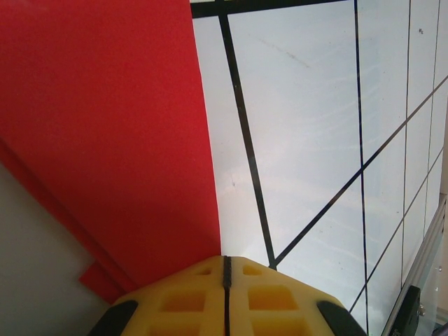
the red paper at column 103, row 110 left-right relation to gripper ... left
